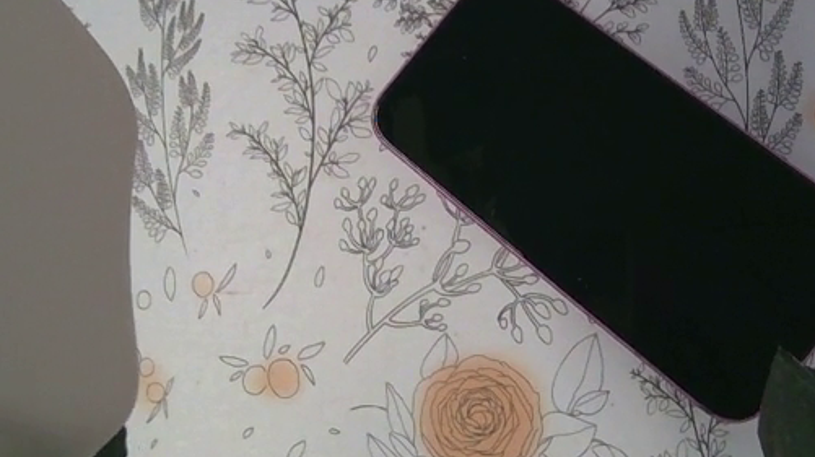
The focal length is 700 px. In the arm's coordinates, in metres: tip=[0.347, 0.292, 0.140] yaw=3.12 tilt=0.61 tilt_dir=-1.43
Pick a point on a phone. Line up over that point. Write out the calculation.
Phone: at (695, 243)
Going straight down, the gripper lands at: (507, 338)
Gap right in the image ≈ 0.056 m
Gap up in the image ≈ 0.029 m
Image right, in the arm's axes = (cos(yaw), sin(yaw)) = (cos(3.12), sin(3.12)) = (-1.000, 0.022)
Image up, in the arm's axes = (-sin(yaw), cos(yaw)) = (-0.022, -1.000)
Move = gap right × image right + gap up × image up = 0.056 × (-1.000, 0.022) + 0.029 × (-0.022, -1.000) = (-0.057, -0.028) m
Target = tip + move = (0.347, 0.292) + (-0.057, -0.028) = (0.290, 0.264) m
Length of the move = √((-0.057)² + (-0.028)²) = 0.064 m
Lined up to begin with (within 0.02 m)? 0.064 ≥ 0.02, so no
